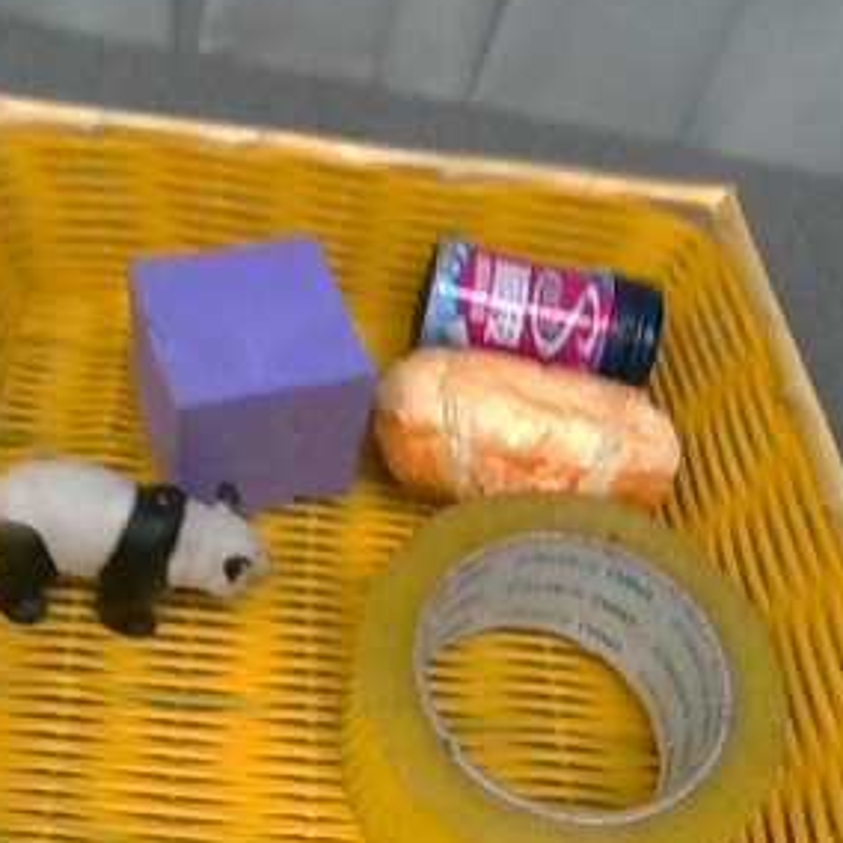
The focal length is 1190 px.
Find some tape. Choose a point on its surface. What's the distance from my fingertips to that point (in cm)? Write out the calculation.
Where the fingertips would meet: pixel (459, 762), depth ≈ 10.2 cm
Tape: pixel (589, 571), depth ≈ 33.2 cm
Ahead = object depth − fingertip depth = 33.2 − 10.2 = 23.0 cm
Right of the fingertips ≈ 5.9 cm
Down from the fingertips ≈ -1.2 cm
Straight-line distance = √(ahead² + right² + down²) = √(23.0² + 5.9² + (-1.2)²) = 23.8 cm
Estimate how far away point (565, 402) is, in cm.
34.0
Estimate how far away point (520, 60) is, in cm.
52.3
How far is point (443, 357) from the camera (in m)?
0.359
